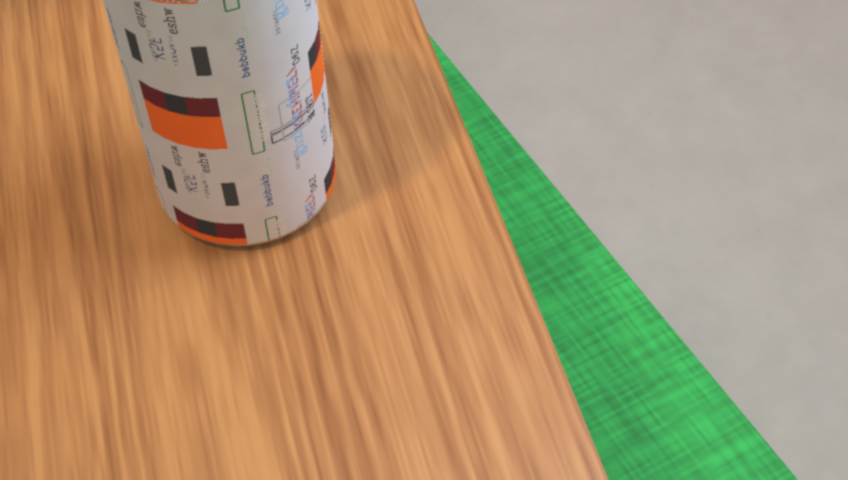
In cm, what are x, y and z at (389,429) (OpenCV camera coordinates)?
(-1.1, 6.1, 41.4)

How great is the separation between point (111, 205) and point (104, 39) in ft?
0.301

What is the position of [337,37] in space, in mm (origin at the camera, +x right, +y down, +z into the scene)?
(-36, -84, 530)

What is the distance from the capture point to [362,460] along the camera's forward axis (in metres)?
0.407

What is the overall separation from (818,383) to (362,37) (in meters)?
1.119

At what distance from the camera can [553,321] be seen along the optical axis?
2.182ft

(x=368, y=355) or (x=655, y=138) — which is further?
(x=655, y=138)

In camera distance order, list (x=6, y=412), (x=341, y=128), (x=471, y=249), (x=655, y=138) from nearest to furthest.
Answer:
(x=6, y=412)
(x=471, y=249)
(x=341, y=128)
(x=655, y=138)

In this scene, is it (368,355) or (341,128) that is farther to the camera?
(341,128)

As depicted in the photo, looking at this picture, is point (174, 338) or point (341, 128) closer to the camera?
point (174, 338)

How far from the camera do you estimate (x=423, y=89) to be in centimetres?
51.0

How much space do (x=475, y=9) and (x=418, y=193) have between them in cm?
149.0

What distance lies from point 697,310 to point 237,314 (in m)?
1.201

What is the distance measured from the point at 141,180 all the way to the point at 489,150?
29.7 cm

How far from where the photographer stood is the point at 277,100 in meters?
0.410

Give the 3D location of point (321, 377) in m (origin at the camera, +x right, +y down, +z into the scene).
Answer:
(-0.034, 0.046, 0.427)

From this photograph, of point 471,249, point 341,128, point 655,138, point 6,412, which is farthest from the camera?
point 655,138

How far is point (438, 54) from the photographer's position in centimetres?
79.2

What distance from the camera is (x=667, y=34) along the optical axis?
74.14 inches

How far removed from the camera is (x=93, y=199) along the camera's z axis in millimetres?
478

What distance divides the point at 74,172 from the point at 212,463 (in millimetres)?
141

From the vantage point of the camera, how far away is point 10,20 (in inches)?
21.30

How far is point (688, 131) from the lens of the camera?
176.1cm
